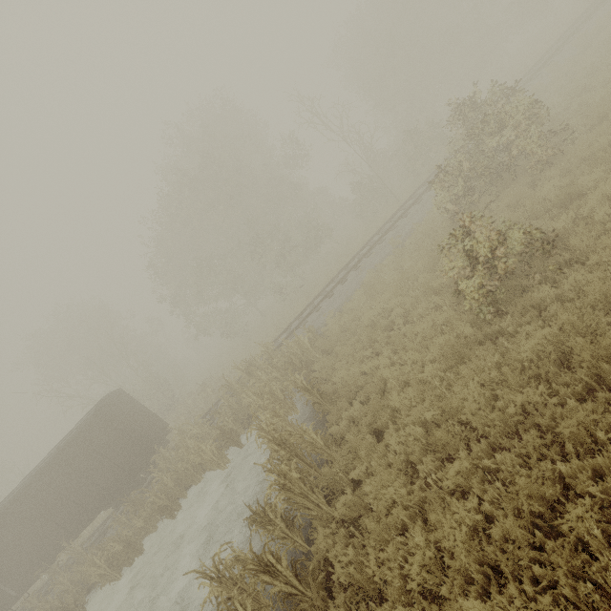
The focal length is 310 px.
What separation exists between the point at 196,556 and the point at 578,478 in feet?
35.9

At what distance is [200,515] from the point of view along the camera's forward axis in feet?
38.3

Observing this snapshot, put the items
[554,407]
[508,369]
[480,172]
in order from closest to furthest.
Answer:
[554,407], [508,369], [480,172]

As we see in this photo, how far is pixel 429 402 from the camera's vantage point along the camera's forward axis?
641cm

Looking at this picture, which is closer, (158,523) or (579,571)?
(579,571)

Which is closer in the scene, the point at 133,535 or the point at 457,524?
the point at 457,524

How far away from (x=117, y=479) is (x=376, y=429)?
14.8m

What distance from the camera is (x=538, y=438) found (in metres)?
4.28

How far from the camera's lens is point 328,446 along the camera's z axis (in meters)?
7.88

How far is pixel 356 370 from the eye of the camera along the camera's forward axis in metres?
9.73

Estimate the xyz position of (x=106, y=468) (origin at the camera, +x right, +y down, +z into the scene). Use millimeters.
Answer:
(-9896, 8092, 15188)

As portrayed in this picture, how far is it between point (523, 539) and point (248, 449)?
1055cm

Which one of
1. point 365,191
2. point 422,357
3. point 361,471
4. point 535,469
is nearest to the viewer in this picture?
point 535,469

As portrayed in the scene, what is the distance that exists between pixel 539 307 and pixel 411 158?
18418 mm

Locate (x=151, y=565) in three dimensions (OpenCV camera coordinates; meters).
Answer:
(-5.99, 10.10, 11.86)

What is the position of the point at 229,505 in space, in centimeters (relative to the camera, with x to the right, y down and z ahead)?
(-262, 690, 1054)

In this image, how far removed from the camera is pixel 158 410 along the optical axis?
82.6 feet

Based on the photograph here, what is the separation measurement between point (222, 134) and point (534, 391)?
30.6 metres

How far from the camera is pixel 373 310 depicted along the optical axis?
11672 millimetres

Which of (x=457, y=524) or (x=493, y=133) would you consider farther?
(x=493, y=133)

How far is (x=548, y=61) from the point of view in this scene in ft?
59.0

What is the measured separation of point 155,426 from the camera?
17719mm
